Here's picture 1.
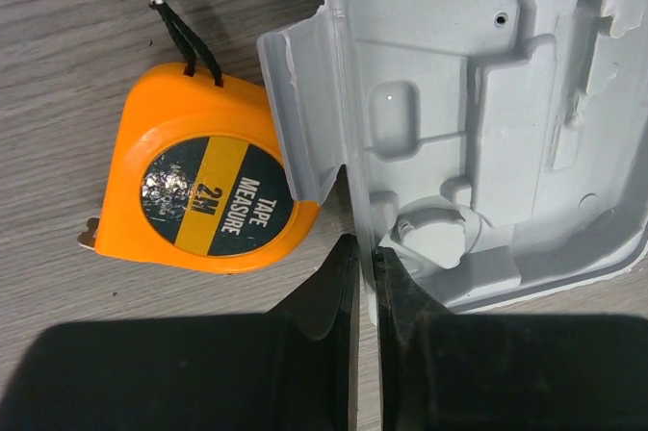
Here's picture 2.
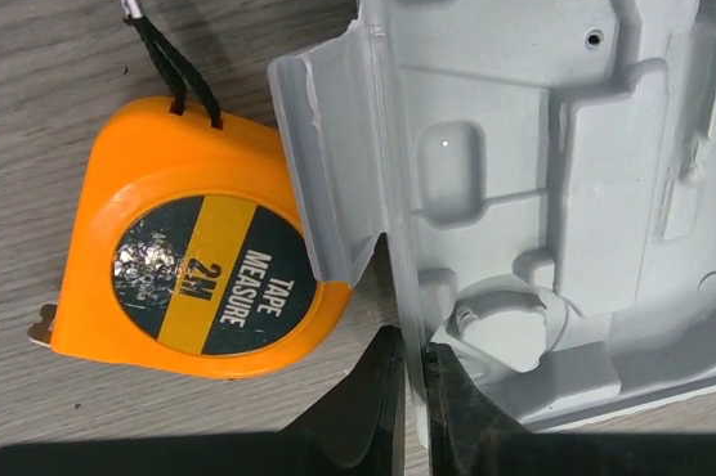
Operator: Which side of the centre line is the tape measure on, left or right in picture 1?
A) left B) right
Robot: A
